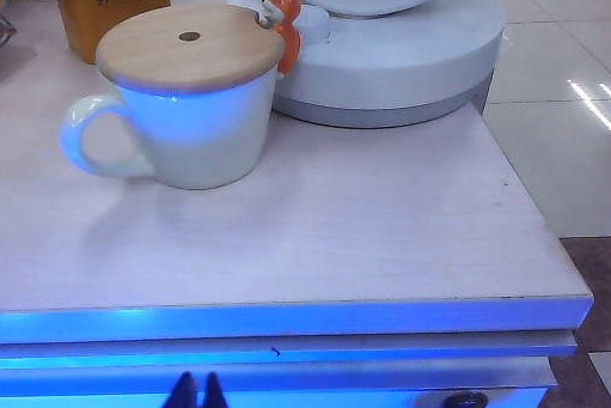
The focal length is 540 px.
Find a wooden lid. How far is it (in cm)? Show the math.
Position in the image: (197, 47)
Edges: (98, 47), (283, 47)
Size in pixels = 283 - 98 = 185 px
Physical size ≈ 10.1 cm
Distance = focal length * physical size / size in pixels = 540 * 10.1 / 185 = 29.5 cm
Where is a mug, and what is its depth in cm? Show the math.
Position in the image: (200, 141)
Edges: (61, 145), (267, 125)
Size in pixels = sqrt((267 - 61)^2 + (145 - 125)^2) = 207 px
Physical size ≈ 11.4 cm
Distance = focal length * physical size / size in pixels = 540 * 11.4 / 207 = 29.7 cm
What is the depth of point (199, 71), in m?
0.271
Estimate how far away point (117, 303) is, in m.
0.260
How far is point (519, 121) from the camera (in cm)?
181.0
